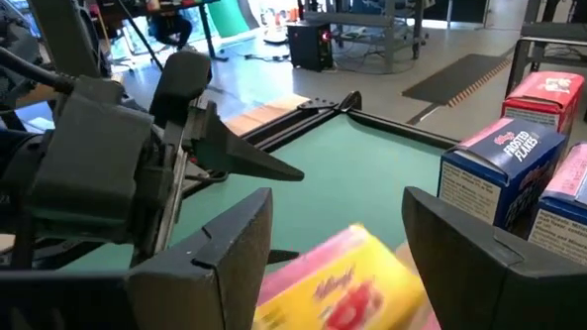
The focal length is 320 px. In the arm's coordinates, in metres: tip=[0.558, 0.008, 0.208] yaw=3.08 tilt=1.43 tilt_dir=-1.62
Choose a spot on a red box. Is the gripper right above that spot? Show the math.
Red box: at (541, 102)
Where the gripper would land: (352, 272)
Error right in the image: about 0.157 m
Error up in the image: about 0.140 m
Image right, in the arm's axes = (cos(yaw), sin(yaw)) = (cos(3.08), sin(3.08)) = (-0.998, 0.062)
Image up, in the arm's axes = (-sin(yaw), cos(yaw)) = (-0.062, -0.998)
Move = error right * image right + error up * image up = 0.157 * (-0.998, 0.062) + 0.140 * (-0.062, -0.998) = (-0.165, -0.130) m
Target = tip + move = (0.558, 0.008) + (-0.165, -0.130) = (0.393, -0.122) m
Length of the move = sqrt((-0.165)^2 + (-0.130)^2) = 0.210 m
Lined up (within 0.02 m)? 0.210 >= 0.02, so no
